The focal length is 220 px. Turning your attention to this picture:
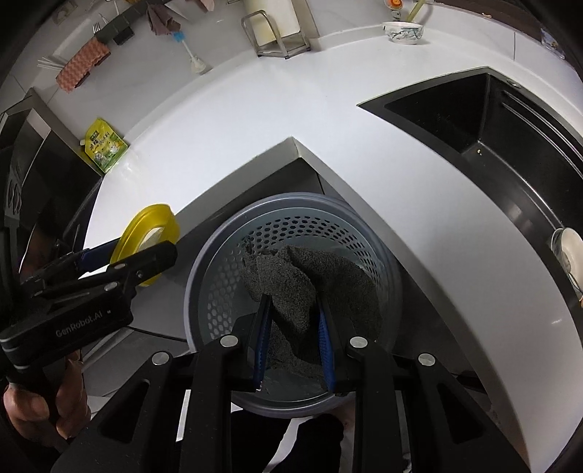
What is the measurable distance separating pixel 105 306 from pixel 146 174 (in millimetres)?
382

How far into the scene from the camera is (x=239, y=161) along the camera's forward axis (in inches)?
9.71

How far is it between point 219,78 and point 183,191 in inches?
21.47

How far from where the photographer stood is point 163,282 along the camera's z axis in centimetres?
33.8

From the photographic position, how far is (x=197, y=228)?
28.6cm

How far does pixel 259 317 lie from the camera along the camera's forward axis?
3.68 inches

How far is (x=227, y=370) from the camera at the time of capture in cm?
6.5

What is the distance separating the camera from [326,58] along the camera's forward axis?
1.182 feet

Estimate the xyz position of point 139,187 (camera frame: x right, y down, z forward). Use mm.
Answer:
(-283, -111, 332)

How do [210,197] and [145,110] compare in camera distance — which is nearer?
[210,197]

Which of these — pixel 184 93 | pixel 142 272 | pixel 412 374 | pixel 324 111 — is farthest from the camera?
pixel 184 93

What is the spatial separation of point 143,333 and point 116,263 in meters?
0.458

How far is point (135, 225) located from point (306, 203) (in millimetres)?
196

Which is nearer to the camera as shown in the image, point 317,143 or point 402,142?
point 402,142

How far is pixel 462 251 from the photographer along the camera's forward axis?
0.414ft

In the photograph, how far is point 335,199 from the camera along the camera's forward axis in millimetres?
253

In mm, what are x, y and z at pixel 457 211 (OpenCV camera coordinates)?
(129, -28, 139)

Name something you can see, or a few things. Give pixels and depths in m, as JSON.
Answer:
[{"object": "bin", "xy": [226, 277], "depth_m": 0.328}, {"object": "lid", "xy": [146, 233], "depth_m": 0.170}, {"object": "dark grey cloth", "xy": [292, 277], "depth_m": 0.113}]
